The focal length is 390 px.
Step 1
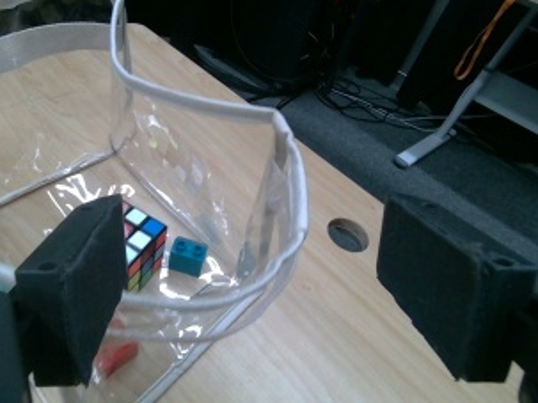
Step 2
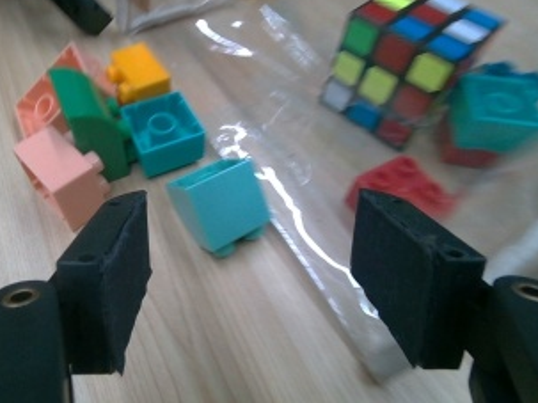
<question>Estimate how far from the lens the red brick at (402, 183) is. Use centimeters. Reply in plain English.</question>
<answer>Estimated at 17.4 cm.</answer>
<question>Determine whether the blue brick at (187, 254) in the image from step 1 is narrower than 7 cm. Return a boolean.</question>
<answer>True</answer>
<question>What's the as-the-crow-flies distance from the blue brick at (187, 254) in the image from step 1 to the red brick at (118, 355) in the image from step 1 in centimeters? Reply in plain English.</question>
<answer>Somewhere around 10.1 cm.</answer>
